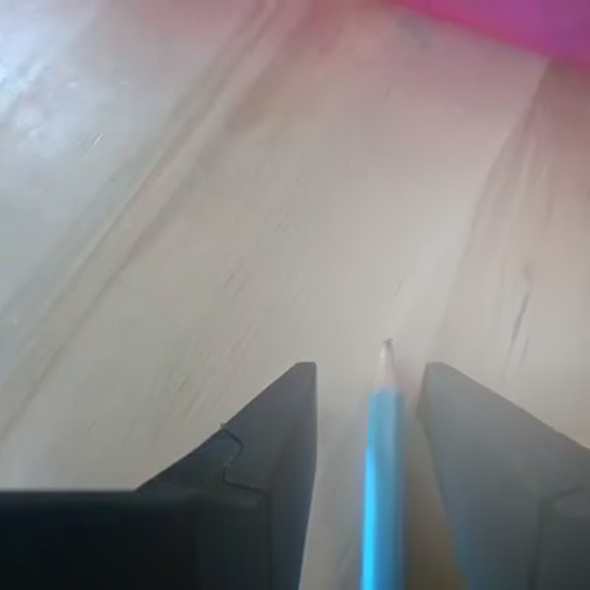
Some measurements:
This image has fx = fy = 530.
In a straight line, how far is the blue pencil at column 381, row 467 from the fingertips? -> Distance is 1.6 centimeters.
